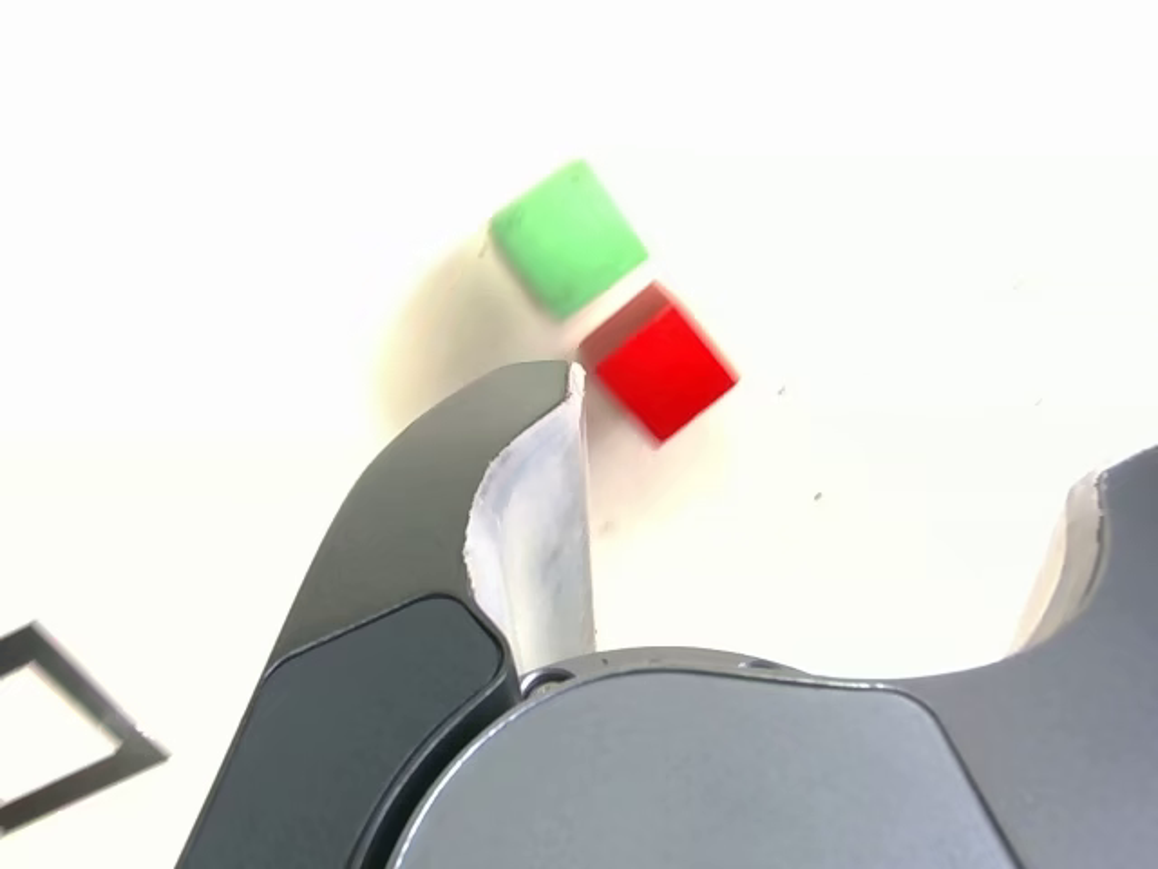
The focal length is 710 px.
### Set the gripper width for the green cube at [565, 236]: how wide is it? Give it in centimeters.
3.9 cm.

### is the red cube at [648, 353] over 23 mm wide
Yes.

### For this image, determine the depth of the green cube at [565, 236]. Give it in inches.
9.2 in.

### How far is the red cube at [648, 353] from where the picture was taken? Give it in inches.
9.9 in.

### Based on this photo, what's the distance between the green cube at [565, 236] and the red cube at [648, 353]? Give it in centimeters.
5.1 cm.

